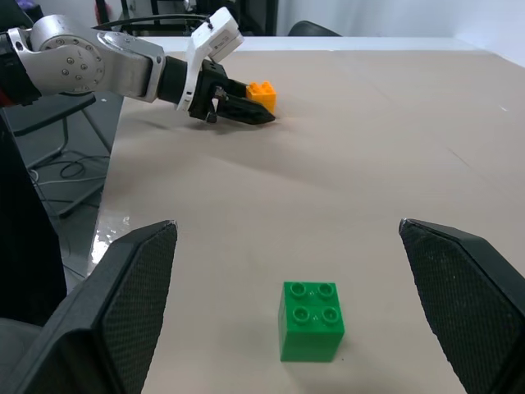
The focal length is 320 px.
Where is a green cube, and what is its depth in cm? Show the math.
Pixel: (310, 318)
Edges: (311, 282), (311, 361)
Span in pixels = 361 - 282 = 79 px
Real span ≈ 4.8 cm
Depth = focal length · real span / span in pixels = 320 · 4.8 / 79 = 19.4 cm
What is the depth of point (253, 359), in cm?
19.7
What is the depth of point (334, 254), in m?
0.26
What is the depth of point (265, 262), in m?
0.25
